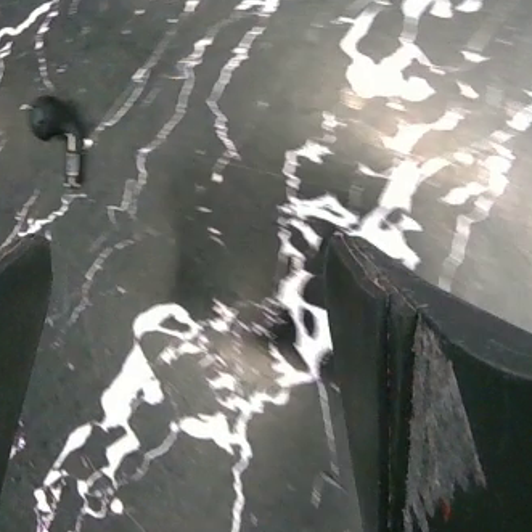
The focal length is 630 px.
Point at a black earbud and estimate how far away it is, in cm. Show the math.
Location: (53, 119)
Edges: (39, 97), (81, 163)
Size in the image = √((81 − 39)² + (163 − 97)²) = 78 px
Real size ≈ 2.7 cm
Distance = focal length × real size ÷ size in the image = 630 × 2.7 ÷ 78 = 21.8 cm
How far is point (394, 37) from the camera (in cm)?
20.1
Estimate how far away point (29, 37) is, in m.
0.227
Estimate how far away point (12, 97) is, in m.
0.228
